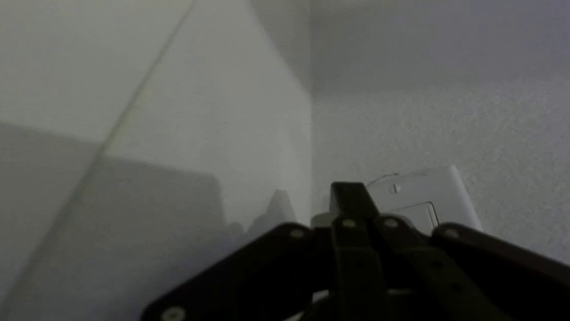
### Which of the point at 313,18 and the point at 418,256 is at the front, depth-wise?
The point at 418,256.

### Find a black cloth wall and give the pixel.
No black cloth wall in view, so I can't say.

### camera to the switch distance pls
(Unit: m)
About 0.212 meters.

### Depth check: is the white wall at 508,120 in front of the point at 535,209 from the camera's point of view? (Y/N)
N.

